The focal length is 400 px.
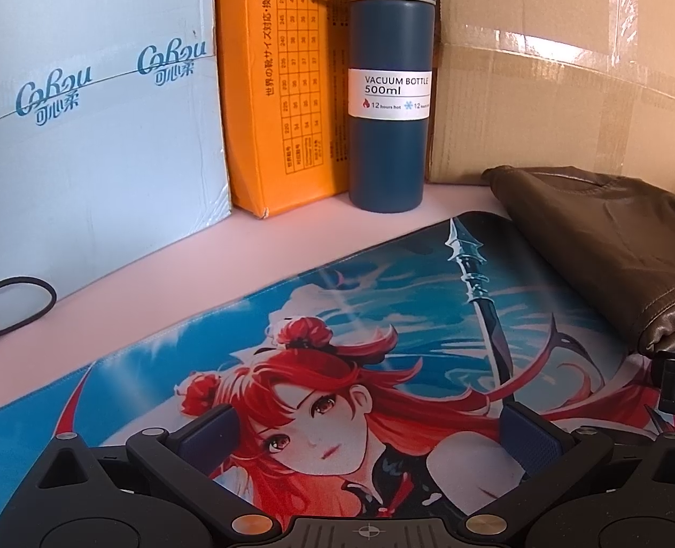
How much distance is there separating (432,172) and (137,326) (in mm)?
295

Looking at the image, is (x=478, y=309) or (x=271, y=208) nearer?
(x=478, y=309)

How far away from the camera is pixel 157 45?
0.226m

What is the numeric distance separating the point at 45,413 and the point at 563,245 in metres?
0.315

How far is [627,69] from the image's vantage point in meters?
0.304

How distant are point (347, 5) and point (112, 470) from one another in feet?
1.154

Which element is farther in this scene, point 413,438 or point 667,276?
point 667,276

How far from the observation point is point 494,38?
30.0 cm

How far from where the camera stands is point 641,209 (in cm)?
27.5

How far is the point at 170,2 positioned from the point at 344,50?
0.154 m

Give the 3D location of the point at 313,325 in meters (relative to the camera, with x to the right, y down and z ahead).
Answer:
(-0.012, 0.026, 0.205)

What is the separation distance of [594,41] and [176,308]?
444 mm

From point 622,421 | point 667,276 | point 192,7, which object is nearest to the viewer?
point 622,421

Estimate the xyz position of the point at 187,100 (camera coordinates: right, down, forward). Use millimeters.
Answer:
(-112, -129, 261)

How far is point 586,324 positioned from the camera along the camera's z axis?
0.193 meters

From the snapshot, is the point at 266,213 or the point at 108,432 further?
the point at 266,213

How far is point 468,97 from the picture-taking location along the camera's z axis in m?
0.332

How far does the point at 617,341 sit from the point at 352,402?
15.0 centimetres

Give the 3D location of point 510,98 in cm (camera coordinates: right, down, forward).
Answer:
(16.1, -17.3, 33.3)

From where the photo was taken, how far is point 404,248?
27.2 cm

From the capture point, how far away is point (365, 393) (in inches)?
6.44

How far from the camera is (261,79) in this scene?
27.0 centimetres

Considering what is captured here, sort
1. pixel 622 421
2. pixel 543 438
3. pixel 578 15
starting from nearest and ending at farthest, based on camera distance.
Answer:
pixel 543 438 < pixel 622 421 < pixel 578 15
